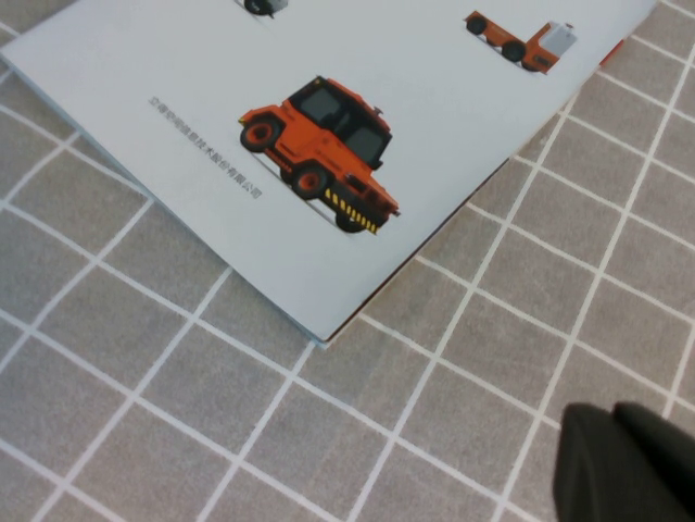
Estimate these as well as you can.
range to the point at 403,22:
36.2 cm
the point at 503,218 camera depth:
32.0 cm
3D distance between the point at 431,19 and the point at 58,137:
20.5 cm
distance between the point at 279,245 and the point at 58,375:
10.4 cm
